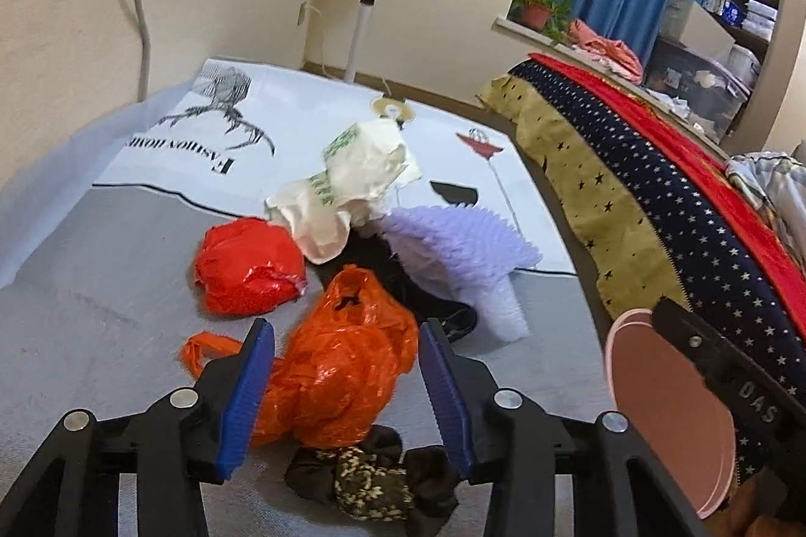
Quick one: depth of the red bag at (x=250, y=267)? -> Somewhere near 224 mm.
Determine the physical width of the red bag at (x=250, y=267). -> 72 mm or so.
